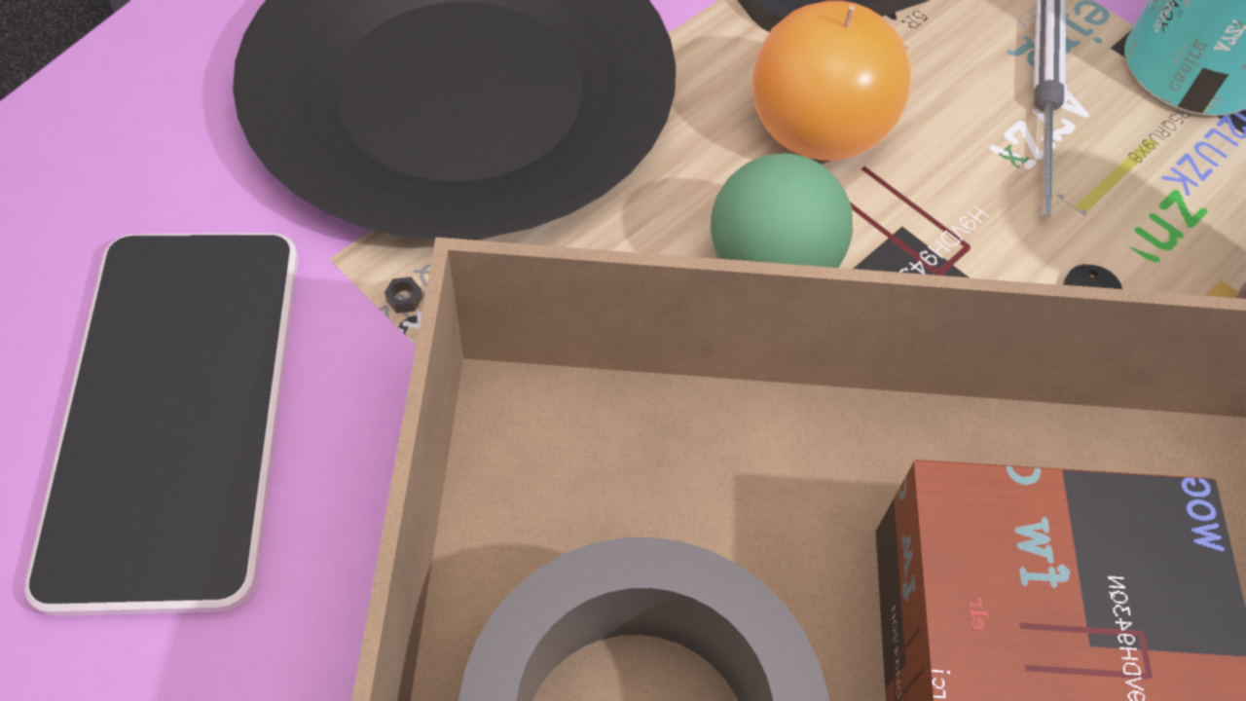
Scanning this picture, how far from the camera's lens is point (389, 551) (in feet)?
1.074

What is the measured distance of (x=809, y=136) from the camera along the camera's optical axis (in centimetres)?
47.7

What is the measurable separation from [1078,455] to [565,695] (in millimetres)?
216

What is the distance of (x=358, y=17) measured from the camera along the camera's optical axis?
534 mm

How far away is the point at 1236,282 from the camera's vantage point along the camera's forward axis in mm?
486

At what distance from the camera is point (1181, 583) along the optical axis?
34.5 cm

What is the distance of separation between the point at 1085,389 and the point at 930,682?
0.529ft

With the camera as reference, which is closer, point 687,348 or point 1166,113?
point 687,348

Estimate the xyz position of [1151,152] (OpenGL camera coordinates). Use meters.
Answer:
(0.243, 0.091, -0.523)

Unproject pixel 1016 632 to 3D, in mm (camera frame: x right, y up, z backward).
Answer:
(117, -84, -336)

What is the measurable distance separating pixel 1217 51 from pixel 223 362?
17.42 inches

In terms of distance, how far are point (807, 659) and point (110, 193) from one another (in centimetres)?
34.8

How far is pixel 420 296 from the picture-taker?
1.504 ft

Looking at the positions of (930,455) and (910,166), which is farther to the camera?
(910,166)

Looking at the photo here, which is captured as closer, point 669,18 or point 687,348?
point 687,348

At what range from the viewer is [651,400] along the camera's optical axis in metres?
0.439

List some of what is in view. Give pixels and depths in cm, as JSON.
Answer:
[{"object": "plate", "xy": [453, 107], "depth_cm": 51.2}, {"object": "screwdriver", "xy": [1049, 80], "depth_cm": 52.5}]

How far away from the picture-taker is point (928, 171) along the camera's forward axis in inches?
20.09
